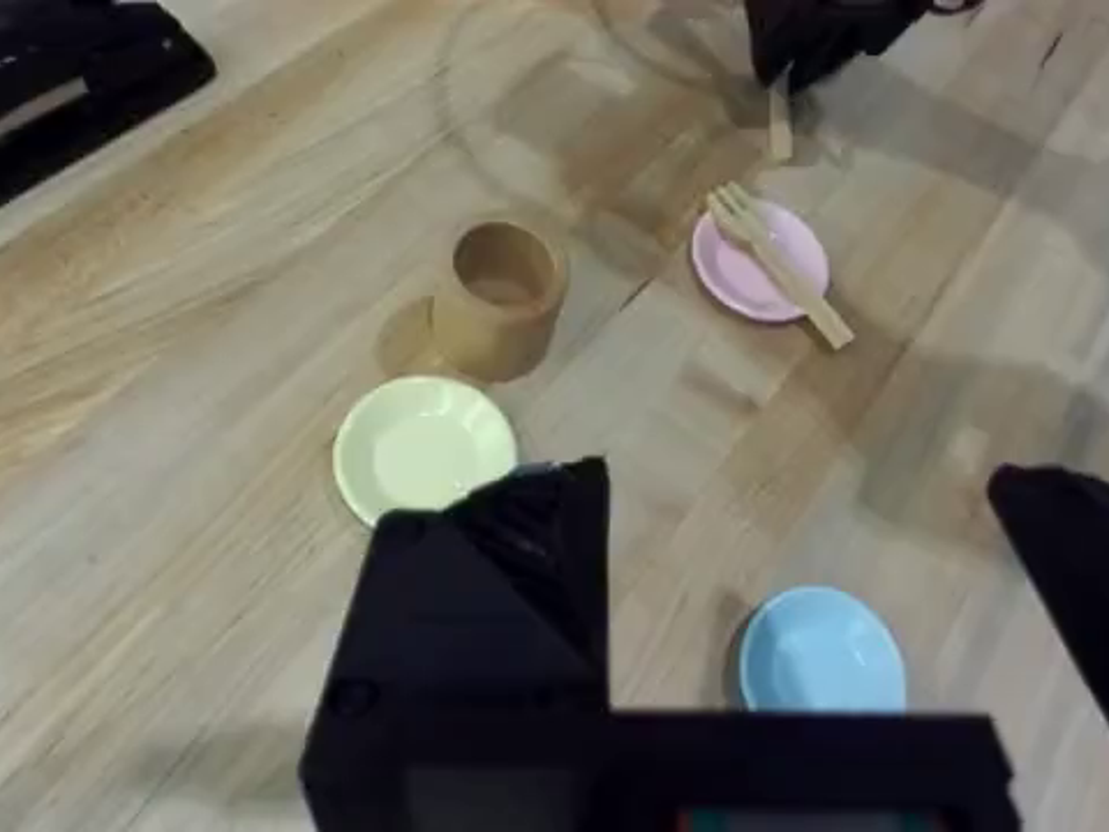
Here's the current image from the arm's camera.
> I'm curious how wide the brown container is.
a) 1.0 cm
b) 5.2 cm
c) 3.0 cm
d) 1.7 cm
b) 5.2 cm
> Distance between the brown container seen at (x=504, y=287) and the pink plate seen at (x=735, y=278) please
a) 13.1 cm
b) 60.2 cm
c) 21.8 cm
d) 36.2 cm
a) 13.1 cm
